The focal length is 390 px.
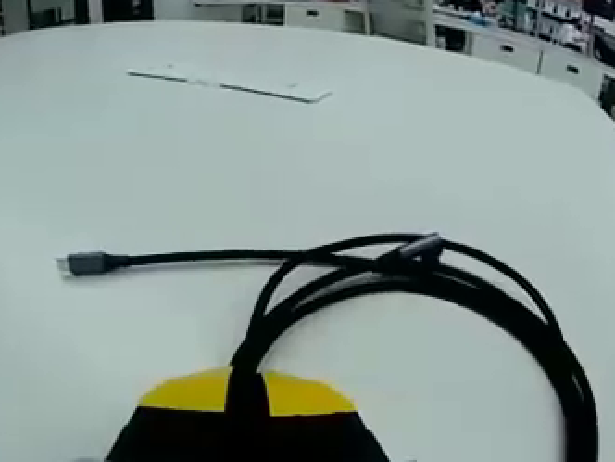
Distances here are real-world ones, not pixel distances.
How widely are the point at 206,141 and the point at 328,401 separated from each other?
0.26 meters

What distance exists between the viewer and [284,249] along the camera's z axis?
0.20 m

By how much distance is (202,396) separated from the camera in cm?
9.5

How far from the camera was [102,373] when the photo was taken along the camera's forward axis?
129 mm

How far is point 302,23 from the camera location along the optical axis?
7.347ft

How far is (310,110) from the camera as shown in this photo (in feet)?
1.27

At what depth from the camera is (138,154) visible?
11.04 inches

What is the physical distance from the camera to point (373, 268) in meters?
0.19

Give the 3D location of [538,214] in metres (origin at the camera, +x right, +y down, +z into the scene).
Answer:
(0.172, -0.009, 0.254)

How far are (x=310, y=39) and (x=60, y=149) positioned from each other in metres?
0.67

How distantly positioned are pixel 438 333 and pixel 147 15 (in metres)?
3.20

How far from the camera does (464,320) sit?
0.17 metres

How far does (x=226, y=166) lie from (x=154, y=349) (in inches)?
6.39

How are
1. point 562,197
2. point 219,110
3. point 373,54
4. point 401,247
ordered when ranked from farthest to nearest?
point 373,54 → point 219,110 → point 562,197 → point 401,247

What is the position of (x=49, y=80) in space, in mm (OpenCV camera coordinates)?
(-404, -237, 487)

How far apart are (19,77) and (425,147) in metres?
0.69

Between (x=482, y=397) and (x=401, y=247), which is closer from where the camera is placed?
(x=482, y=397)

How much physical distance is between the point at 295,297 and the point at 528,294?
0.395 feet

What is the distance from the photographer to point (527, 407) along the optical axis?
5.17 inches

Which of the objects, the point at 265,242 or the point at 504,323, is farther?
the point at 265,242

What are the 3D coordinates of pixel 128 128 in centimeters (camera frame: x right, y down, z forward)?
(-16.3, -9.4, 32.4)

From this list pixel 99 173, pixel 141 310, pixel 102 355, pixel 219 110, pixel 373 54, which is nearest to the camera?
pixel 102 355

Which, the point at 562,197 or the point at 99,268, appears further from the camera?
the point at 562,197
